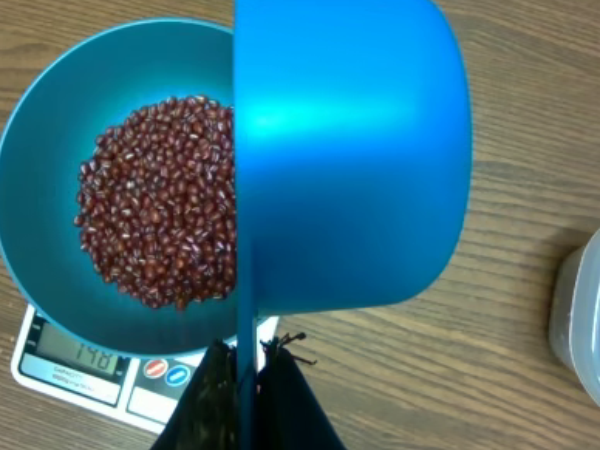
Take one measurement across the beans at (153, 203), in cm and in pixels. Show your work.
Physical span ≈ 11.9 cm
Edges: (151, 105), (157, 306)
Apparent span = √((157 - 151)² + (306 - 105)²) = 201 px
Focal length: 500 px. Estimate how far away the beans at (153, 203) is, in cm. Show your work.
Distance from the camera = focal length × physical span / apparent span = 500 × 11.9 / 201 = 29.6 cm
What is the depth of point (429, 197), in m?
0.09
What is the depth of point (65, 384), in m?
0.31
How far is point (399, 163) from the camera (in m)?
0.09
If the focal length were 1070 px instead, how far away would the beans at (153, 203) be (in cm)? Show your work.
Distance from the camera = focal length × physical span / apparent span = 1070 × 11.9 / 201 = 63.3 cm
